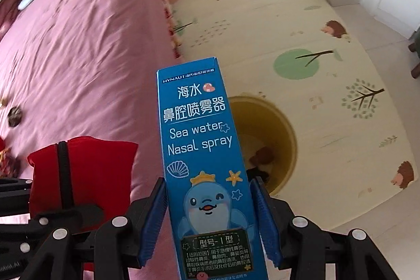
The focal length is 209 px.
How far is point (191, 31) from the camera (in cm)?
98.4
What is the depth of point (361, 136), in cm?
66.9
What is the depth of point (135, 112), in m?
0.33
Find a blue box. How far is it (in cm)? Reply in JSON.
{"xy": [206, 180], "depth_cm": 11.1}
